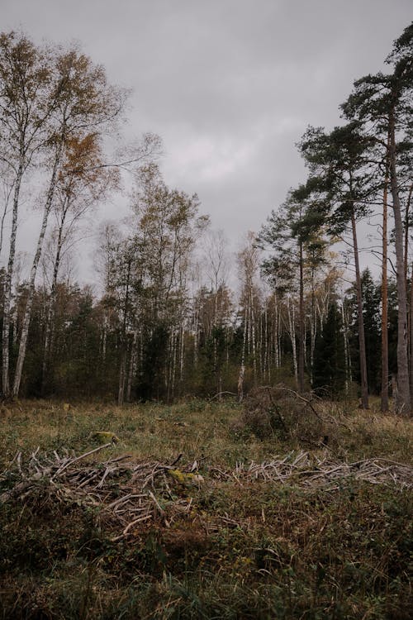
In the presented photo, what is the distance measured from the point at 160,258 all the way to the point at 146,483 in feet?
52.7

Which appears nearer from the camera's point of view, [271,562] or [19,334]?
[271,562]

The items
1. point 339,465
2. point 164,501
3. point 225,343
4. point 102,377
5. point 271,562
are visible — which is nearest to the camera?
point 271,562

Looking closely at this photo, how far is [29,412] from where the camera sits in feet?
31.8

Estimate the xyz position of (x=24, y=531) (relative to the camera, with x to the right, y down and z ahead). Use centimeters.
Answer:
(-146, 177, 250)

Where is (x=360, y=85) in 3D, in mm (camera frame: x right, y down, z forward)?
(5527, -8046, 11180)

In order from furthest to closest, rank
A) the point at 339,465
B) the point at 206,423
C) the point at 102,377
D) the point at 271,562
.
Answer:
1. the point at 102,377
2. the point at 206,423
3. the point at 339,465
4. the point at 271,562

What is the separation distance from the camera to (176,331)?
2045 centimetres

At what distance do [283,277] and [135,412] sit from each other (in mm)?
14070

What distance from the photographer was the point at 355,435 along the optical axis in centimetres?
732

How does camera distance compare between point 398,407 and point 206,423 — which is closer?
point 206,423

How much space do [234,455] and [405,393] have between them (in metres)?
8.74

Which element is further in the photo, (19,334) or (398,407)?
(19,334)

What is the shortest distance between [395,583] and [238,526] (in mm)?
1201

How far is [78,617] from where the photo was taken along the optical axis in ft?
5.62

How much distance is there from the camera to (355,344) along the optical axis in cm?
3111

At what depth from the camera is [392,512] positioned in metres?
2.89

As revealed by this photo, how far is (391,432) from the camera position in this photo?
7.59 meters

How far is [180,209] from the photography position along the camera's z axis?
19.4m

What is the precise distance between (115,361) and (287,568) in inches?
704

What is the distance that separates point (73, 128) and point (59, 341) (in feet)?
36.3

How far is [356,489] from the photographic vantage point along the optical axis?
3.45 m

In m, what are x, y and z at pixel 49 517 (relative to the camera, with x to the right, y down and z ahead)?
(-1.39, 1.84, 2.76)
